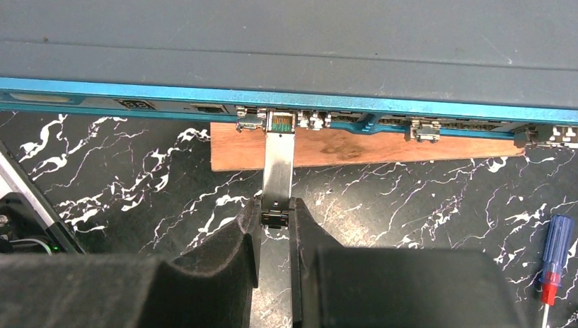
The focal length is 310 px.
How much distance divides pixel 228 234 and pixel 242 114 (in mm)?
63

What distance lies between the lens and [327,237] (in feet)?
0.299

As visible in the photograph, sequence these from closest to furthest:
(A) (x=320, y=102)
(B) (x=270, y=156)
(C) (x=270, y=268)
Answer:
(A) (x=320, y=102), (B) (x=270, y=156), (C) (x=270, y=268)

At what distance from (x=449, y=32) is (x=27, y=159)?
53.3cm

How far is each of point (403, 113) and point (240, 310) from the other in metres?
0.090

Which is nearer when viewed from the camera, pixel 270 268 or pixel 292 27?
pixel 292 27

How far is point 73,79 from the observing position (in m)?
0.122

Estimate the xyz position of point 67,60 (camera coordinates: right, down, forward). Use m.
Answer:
(-0.089, -0.041, 0.123)

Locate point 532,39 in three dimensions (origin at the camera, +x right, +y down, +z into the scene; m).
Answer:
(0.095, -0.048, 0.118)

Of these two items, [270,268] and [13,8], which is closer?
[13,8]

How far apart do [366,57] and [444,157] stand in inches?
13.98

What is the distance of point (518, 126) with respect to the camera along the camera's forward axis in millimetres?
139

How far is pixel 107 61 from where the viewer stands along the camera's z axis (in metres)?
0.122

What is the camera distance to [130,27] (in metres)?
0.124

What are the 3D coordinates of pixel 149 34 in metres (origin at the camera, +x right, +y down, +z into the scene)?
(-0.056, -0.052, 0.124)

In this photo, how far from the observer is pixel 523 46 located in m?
0.117

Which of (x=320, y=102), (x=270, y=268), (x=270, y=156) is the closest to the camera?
(x=320, y=102)

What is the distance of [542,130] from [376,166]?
0.304 metres

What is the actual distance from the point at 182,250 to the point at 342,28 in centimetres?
37.7

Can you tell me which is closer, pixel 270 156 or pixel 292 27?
pixel 292 27

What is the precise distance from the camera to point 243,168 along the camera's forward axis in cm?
41.8

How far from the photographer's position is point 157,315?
37 millimetres

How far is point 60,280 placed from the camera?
32 millimetres
